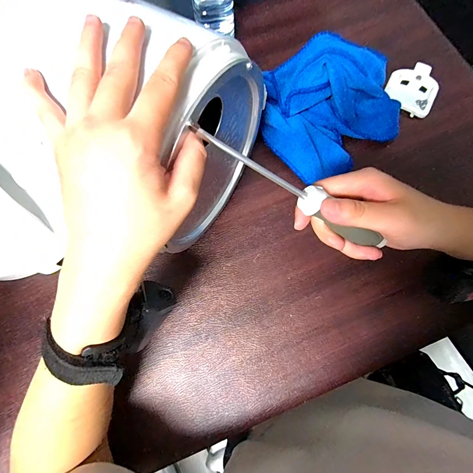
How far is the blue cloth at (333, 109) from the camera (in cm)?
35.5
